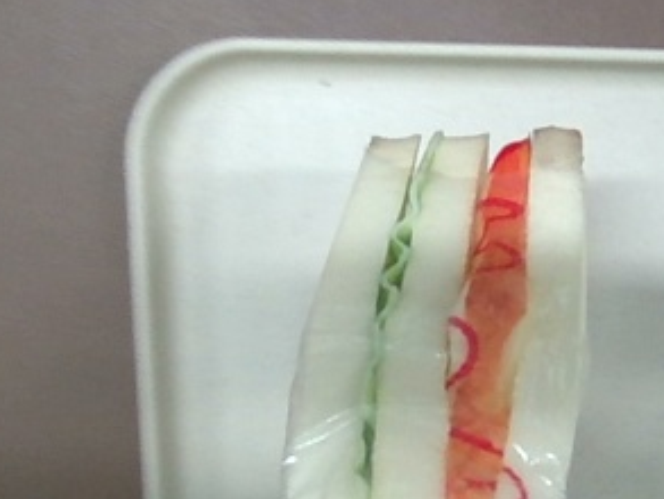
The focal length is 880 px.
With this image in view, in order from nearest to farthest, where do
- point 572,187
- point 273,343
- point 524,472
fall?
1. point 524,472
2. point 572,187
3. point 273,343

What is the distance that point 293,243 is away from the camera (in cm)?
26.7

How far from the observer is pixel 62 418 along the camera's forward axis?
0.29 m

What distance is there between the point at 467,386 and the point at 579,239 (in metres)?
0.04

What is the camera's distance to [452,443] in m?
0.14

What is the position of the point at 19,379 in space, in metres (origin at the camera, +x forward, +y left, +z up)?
(0.287, 0.095, -0.041)

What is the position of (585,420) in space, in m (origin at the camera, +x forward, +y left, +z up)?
(0.260, -0.078, -0.053)

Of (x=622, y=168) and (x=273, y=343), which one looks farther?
(x=273, y=343)

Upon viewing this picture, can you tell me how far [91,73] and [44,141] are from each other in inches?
0.97

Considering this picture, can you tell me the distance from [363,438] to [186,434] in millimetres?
142

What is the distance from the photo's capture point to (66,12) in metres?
0.27

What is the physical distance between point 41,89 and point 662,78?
18.0 cm

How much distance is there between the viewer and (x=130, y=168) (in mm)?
264

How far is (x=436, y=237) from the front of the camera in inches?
7.02

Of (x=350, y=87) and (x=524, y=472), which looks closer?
(x=524, y=472)

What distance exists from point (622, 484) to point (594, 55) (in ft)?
0.43

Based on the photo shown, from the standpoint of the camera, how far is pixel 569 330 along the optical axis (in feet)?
0.52

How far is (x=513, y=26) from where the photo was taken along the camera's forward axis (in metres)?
0.25

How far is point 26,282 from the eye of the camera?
28.4 centimetres

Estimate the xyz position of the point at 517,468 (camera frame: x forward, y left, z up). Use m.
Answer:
(0.141, -0.031, -0.036)

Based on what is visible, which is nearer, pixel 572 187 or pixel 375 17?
pixel 572 187

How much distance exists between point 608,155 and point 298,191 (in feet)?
0.30

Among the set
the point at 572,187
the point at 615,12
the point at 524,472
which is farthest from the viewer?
the point at 615,12
